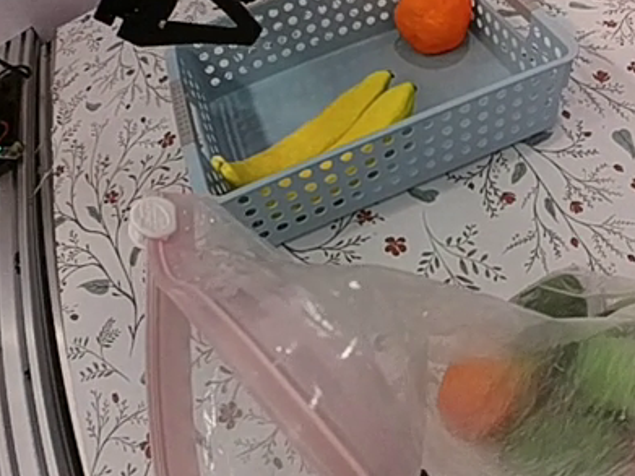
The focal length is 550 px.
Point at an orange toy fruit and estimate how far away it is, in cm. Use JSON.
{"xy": [437, 5], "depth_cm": 46.6}
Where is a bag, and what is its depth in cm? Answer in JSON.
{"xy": [530, 449], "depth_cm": 27.6}
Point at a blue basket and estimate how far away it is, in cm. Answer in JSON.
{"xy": [488, 95], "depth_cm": 36.9}
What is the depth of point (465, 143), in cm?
40.9
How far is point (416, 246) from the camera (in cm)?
40.2
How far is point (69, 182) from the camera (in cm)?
48.8
